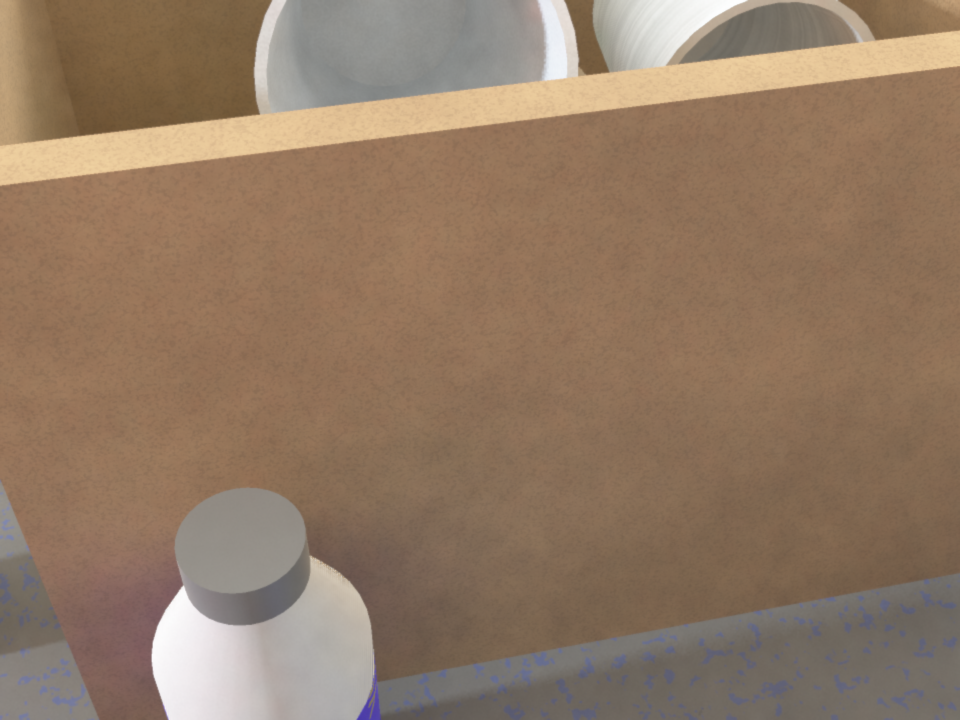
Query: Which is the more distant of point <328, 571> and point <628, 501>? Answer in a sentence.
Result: My answer is point <628, 501>.
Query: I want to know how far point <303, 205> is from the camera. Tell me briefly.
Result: 28.9cm or so.
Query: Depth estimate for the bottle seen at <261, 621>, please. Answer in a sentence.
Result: The depth is 30.0cm.
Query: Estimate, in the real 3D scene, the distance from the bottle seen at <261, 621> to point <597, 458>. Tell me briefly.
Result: Just about 11.7cm.
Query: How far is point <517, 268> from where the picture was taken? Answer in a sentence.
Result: Its depth is about 31.6cm.
